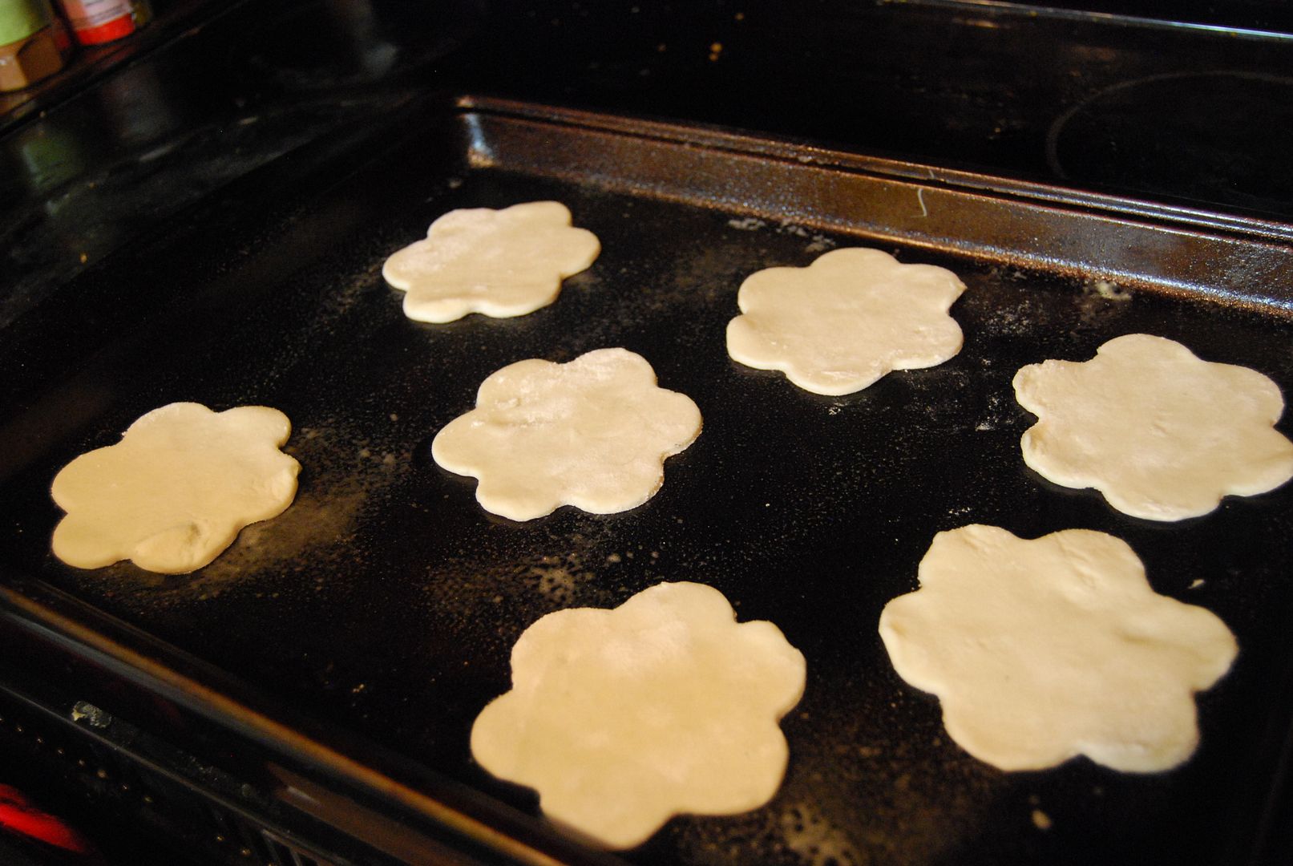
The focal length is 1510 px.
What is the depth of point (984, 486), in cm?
41.0
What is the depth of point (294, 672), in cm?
38.5
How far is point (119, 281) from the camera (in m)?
0.480
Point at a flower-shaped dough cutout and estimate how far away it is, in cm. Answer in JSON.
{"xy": [1056, 649], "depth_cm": 36.6}
